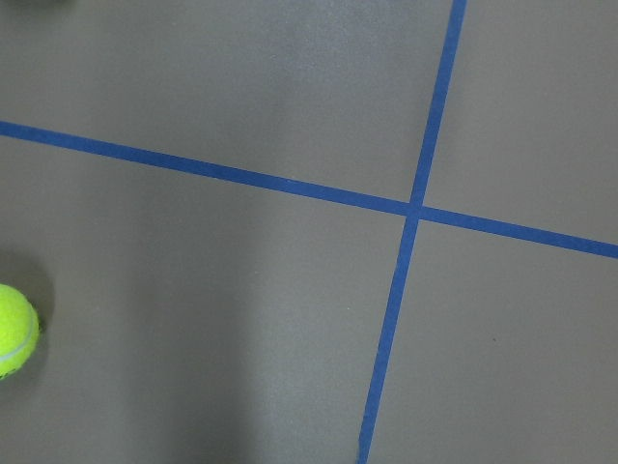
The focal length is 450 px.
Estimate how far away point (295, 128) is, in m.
0.33
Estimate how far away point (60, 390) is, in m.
0.34
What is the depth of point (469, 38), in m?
0.33
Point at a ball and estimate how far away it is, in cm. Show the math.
Pixel: (17, 314)
Opposite edges: (19, 292), (19, 367)
Apparent span = 367 − 292 = 75 px
True span ≈ 5.0 cm
Depth = focal length × true span ÷ apparent span = 450 × 5.0 ÷ 75 = 30.0 cm
